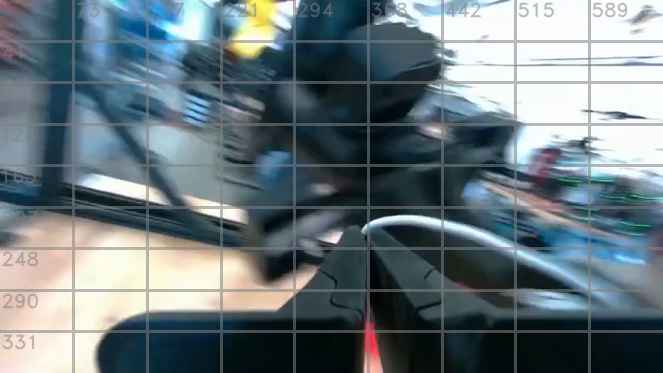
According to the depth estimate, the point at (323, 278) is 70 mm from the camera.
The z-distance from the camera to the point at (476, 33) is 3568 mm.
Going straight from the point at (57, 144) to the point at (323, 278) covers 583 mm.
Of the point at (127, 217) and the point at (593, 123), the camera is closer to the point at (127, 217).
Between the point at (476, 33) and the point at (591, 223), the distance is 2209 mm.
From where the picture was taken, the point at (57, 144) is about 489 mm away.
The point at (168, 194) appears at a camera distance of 546 mm.
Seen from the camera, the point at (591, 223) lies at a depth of 3147 mm.
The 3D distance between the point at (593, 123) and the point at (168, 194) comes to 4091 mm.
